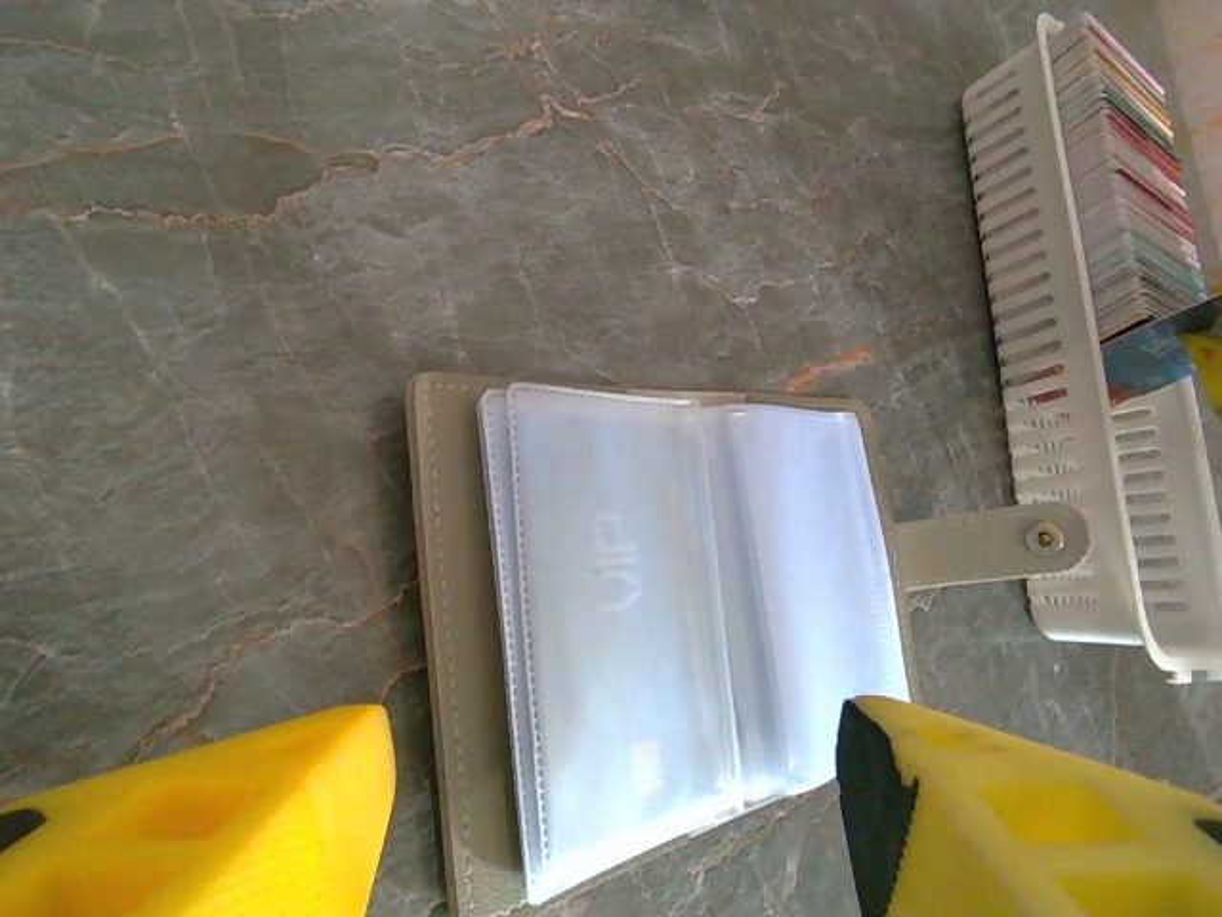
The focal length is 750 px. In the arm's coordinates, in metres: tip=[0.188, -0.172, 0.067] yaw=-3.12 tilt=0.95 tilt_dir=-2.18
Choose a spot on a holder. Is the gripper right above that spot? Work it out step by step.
Holder: at (650, 631)
Going straight down, the gripper lands at: (428, 718)
Error right in the image ~ 0.047 m
Error up in the image ~ 0.016 m
Image right, in the arm's axes = (cos(yaw), sin(yaw)) = (cos(-3.12), sin(-3.12)) = (-1.000, -0.022)
Image up, in the arm's axes = (-sin(yaw), cos(yaw)) = (0.022, -1.000)
Move = error right * image right + error up * image up = 0.047 * (-1.000, -0.022) + 0.016 * (0.022, -1.000) = (-0.047, -0.017) m
Goal = tip + move = (0.188, -0.172) + (-0.047, -0.017) = (0.141, -0.189) m
Distance to move = sqrt((-0.047)**2 + (-0.017)**2) = 0.050 m
Lined up (within 0.02 m)? 0.050 >= 0.02, so no
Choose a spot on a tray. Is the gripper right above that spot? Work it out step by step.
Tray: at (1047, 402)
Going straight down, the gripper lands at: (428, 718)
Error right in the image ~ 0.242 m
Error up in the image ~ 0.104 m
Image right, in the arm's axes = (cos(yaw), sin(yaw)) = (cos(-3.12), sin(-3.12)) = (-1.000, -0.022)
Image up, in the arm's axes = (-sin(yaw), cos(yaw)) = (0.022, -1.000)
Move = error right * image right + error up * image up = 0.242 * (-1.000, -0.022) + 0.104 * (0.022, -1.000) = (-0.240, -0.109) m
Goal = tip + move = (0.188, -0.172) + (-0.240, -0.109) = (-0.052, -0.281) m
Distance to move = sqrt((-0.240)**2 + (-0.109)**2) = 0.264 m
Lined up (within 0.02 m)? 0.264 >= 0.02, so no
